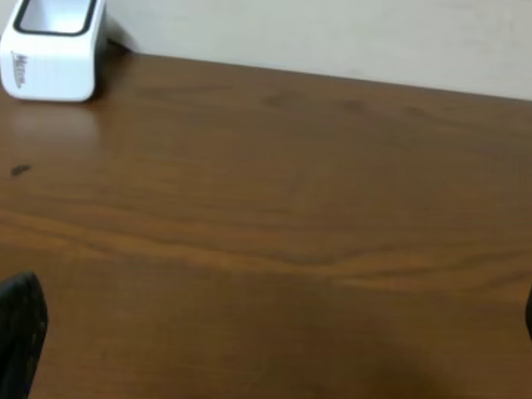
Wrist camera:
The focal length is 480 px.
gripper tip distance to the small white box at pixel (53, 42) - 17 inches.
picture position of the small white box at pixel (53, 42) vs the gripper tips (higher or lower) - Higher.
